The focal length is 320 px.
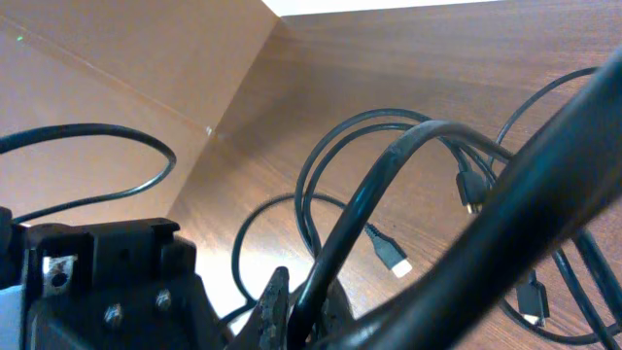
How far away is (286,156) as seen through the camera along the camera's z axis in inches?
27.57

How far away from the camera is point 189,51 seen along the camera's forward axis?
0.85 metres

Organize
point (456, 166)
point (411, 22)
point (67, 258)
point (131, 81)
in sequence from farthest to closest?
point (131, 81) → point (411, 22) → point (456, 166) → point (67, 258)

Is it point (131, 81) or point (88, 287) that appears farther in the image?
point (131, 81)

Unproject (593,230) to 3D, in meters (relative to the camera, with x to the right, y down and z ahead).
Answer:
(0.294, 0.059, 0.323)

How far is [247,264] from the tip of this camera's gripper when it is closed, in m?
0.59

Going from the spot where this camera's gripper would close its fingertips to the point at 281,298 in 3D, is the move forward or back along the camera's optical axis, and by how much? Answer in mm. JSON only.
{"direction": "back", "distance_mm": 21}

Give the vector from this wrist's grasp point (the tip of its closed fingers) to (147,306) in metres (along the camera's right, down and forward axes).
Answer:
(-0.074, 0.027, 0.050)

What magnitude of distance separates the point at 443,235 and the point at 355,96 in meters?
0.33

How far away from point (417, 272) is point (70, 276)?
0.39 meters

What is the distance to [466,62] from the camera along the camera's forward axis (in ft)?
1.61

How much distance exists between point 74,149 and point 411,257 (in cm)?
81.5

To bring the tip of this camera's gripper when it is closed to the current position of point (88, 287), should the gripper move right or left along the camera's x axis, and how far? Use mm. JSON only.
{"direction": "left", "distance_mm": 100}

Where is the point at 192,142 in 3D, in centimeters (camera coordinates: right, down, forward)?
(-34.9, -9.4, 95.0)

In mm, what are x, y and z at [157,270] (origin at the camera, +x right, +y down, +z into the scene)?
(-76, 49, 159)

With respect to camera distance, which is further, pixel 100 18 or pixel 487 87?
pixel 100 18

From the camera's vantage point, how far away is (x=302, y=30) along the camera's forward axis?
0.86 m

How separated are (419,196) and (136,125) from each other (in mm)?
747

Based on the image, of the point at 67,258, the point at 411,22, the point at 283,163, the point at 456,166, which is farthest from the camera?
the point at 283,163

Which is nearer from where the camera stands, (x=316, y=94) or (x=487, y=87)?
(x=487, y=87)

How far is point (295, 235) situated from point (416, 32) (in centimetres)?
44.0

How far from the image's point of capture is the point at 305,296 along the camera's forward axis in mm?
83

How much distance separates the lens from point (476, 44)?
49.1 centimetres

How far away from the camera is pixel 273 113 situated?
79.7 cm

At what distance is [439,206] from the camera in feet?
1.43

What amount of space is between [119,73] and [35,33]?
0.16 meters

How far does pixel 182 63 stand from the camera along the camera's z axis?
0.86m
